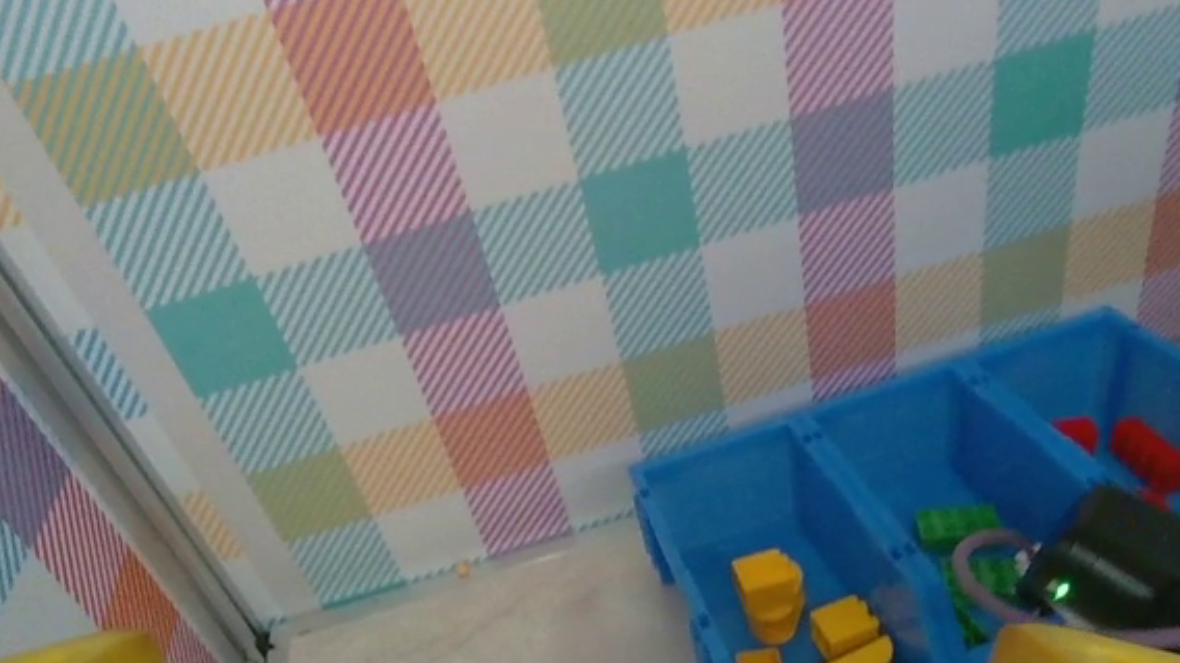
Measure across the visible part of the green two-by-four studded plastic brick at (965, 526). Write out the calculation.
Actual span: about 6.4 cm
Endpoints: (919, 532), (1000, 523)
Span in the image = sqrt((1000 - 919)^2 + (532 - 523)^2) = 81 px
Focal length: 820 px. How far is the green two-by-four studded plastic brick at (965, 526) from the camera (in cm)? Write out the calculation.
Depth = focal length * actual span / span in the image = 820 * 6.4 / 81 = 64.8 cm
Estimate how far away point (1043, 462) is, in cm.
61.6
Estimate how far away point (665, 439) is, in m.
0.79
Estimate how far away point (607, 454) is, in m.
0.79
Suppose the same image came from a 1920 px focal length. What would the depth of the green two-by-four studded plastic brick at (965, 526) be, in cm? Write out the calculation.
Depth = focal length * actual span / span in the image = 1920 * 6.4 / 81 = 151.7 cm
